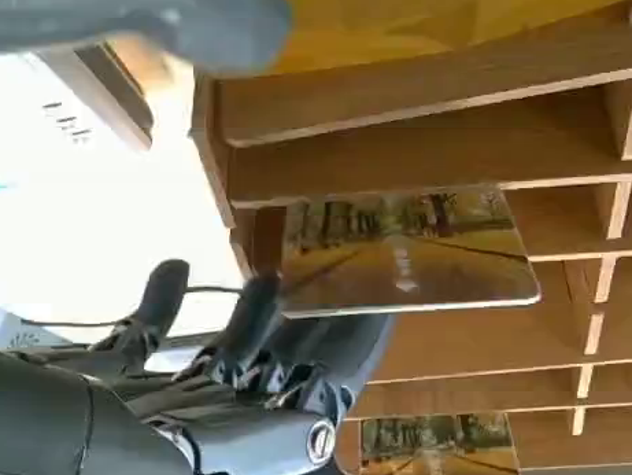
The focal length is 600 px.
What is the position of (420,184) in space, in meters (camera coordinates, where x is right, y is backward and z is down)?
(0.026, -0.151, -0.013)

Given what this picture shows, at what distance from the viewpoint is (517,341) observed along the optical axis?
0.205 metres

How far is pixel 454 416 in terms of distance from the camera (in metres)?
0.219

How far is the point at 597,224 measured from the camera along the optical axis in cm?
16.8

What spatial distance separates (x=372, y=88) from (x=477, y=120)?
3.6 cm

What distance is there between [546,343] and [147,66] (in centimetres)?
16.4

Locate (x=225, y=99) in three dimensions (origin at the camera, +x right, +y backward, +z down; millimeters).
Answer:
(-22, -147, -34)

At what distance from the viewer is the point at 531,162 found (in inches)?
5.94

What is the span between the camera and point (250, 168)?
0.519 ft

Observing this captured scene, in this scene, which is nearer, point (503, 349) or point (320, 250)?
point (320, 250)

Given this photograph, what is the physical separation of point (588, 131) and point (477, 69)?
0.130 feet

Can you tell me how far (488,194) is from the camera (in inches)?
5.89

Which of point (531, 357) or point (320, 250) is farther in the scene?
point (531, 357)

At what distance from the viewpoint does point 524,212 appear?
17.4 cm

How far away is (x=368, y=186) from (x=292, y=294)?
1.44 inches

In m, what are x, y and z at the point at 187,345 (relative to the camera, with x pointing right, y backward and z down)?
(-0.117, -0.528, 0.098)

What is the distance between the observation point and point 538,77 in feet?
0.424

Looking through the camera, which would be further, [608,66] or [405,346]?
[405,346]

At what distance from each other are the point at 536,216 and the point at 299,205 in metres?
0.070

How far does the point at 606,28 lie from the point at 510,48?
0.020 m

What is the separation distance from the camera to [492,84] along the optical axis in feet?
0.430
